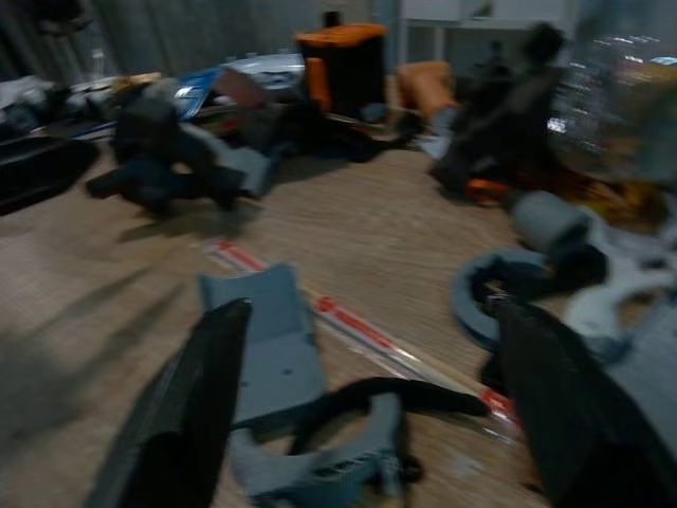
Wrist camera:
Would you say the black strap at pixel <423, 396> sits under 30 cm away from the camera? yes
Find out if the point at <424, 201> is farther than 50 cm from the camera no
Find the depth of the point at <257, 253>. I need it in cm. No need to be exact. 25
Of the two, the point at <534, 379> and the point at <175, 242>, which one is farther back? point at <175, 242>
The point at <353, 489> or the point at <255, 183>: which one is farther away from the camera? point at <255, 183>
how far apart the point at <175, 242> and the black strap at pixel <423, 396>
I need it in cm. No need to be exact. 19
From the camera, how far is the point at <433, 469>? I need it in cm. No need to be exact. 13
